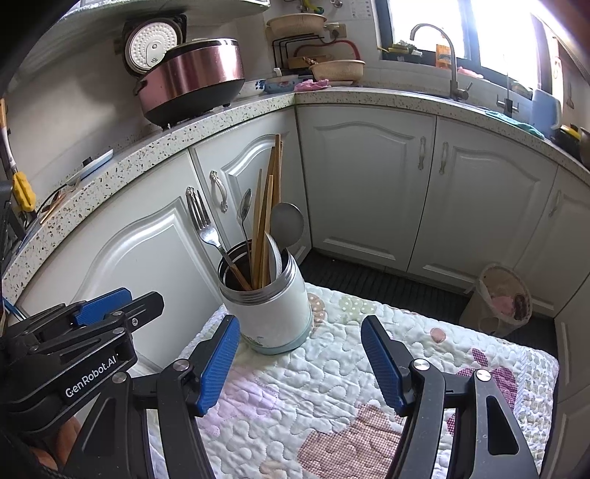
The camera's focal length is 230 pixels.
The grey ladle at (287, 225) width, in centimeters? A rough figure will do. About 4 centimeters.
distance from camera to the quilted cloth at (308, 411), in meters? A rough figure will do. About 0.23 meters.
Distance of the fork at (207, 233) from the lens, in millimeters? About 243 millimeters.
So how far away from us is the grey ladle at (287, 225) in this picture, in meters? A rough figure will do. About 0.22 meters.
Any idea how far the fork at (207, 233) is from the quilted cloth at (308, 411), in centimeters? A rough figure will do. About 24 centimeters.
